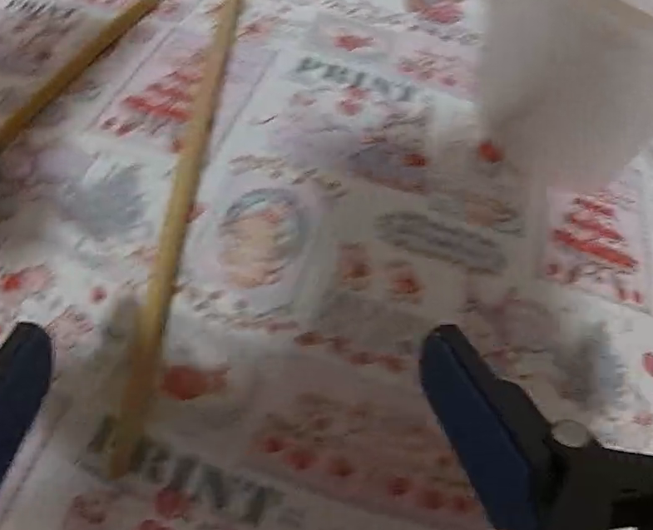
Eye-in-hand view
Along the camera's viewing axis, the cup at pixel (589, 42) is 5.1 inches out.
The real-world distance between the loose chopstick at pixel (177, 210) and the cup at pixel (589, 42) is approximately 5.6 inches.
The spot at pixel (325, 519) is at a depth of 4.8 inches.
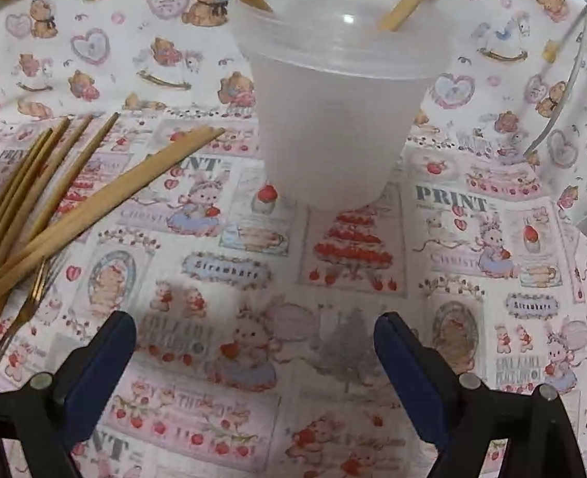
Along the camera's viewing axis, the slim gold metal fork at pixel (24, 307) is 4.9 inches out.
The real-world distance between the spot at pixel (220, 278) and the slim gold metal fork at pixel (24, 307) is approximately 4.6 inches.
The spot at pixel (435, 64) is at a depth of 3.6 inches.
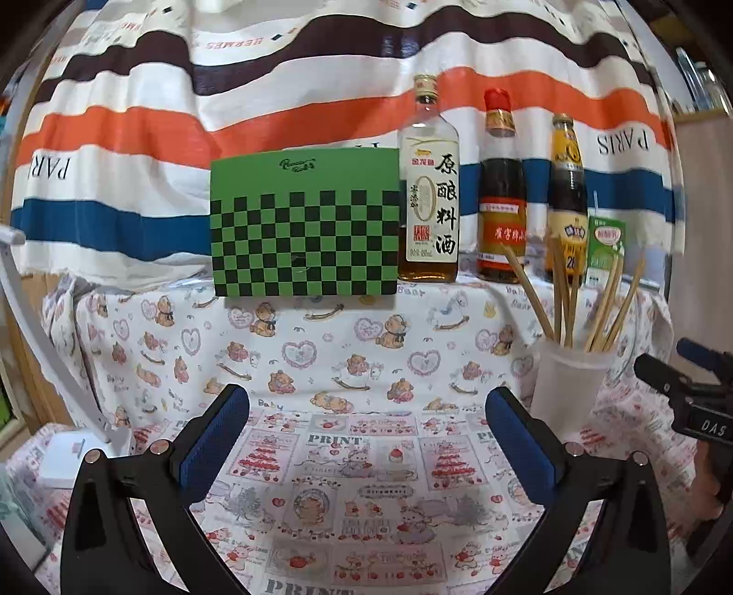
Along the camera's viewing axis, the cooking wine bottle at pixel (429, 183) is 10.7 inches out.
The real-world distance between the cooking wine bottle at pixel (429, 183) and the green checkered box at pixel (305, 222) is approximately 5.4 inches.
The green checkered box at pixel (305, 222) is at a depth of 8.9 inches.
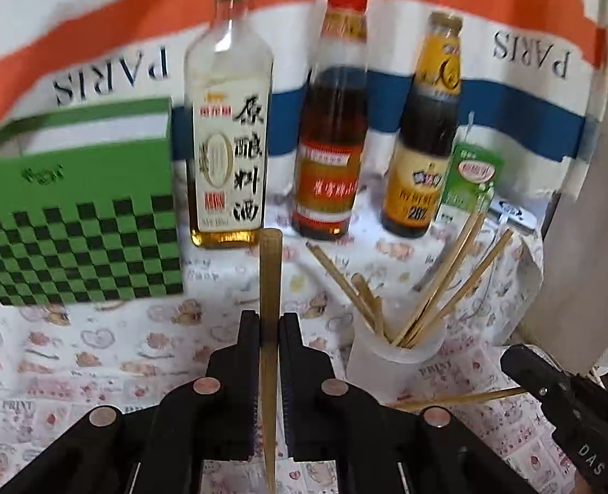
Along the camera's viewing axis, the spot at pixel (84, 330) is 10.3 inches out.
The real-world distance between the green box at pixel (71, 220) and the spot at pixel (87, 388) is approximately 9.0 inches.
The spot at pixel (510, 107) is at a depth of 13.1 inches.
